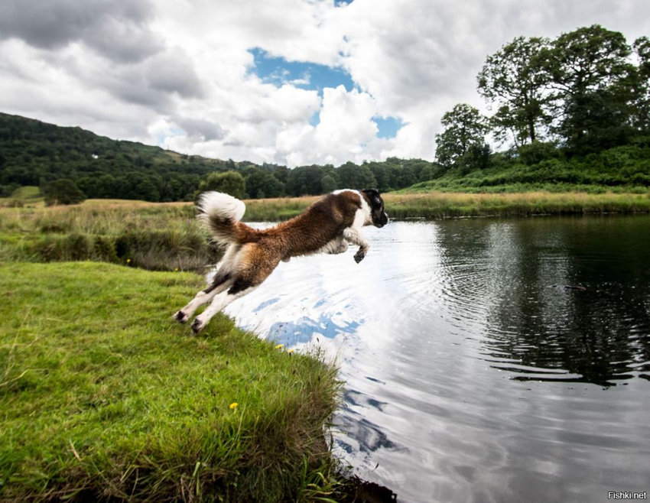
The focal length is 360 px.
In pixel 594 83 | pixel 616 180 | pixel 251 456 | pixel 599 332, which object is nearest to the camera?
pixel 251 456

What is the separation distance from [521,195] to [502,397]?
35688mm

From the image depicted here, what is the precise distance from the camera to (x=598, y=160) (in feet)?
148

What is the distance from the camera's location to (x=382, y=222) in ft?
20.8

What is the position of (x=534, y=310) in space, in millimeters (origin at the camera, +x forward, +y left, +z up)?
(8258, -4781, -1355)

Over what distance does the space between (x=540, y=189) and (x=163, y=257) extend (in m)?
43.1

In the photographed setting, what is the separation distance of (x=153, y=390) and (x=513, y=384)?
4786mm

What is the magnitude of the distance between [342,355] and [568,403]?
3.28 metres

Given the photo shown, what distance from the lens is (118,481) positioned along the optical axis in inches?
104

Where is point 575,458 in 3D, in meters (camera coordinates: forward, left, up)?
(3.72, -2.58, -2.13)

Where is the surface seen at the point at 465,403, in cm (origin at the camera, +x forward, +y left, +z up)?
(482, -187, -202)

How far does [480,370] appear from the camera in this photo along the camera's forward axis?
5707 millimetres

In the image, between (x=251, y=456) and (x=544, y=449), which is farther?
(x=544, y=449)

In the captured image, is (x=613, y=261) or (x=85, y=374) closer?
(x=85, y=374)

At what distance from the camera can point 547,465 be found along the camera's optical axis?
3.62 metres

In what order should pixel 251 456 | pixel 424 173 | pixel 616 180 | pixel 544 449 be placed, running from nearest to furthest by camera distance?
pixel 251 456
pixel 544 449
pixel 616 180
pixel 424 173

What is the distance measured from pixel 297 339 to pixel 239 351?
203cm

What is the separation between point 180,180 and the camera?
7662cm

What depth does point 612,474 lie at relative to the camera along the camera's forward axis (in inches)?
137

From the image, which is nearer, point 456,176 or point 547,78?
point 547,78

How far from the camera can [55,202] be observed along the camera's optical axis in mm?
22812

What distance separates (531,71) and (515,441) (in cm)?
6267

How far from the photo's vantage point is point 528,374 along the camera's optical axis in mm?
5477
